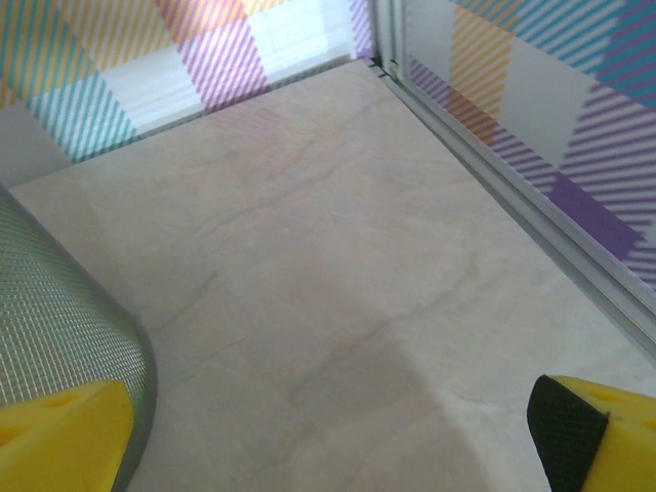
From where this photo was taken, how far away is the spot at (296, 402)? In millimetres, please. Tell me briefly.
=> The estimated depth of the spot at (296, 402) from the camera is 261 millimetres.
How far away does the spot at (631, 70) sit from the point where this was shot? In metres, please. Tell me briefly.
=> The estimated depth of the spot at (631, 70) from the camera is 0.261 metres.
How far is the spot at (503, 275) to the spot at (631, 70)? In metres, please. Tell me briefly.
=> Straight-line distance, the spot at (503, 275) to the spot at (631, 70): 0.156 metres.
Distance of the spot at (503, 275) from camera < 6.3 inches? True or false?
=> false
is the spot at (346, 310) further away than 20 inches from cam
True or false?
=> false
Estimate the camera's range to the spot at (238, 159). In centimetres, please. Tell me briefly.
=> The spot at (238, 159) lies at roughly 42.8 centimetres from the camera.
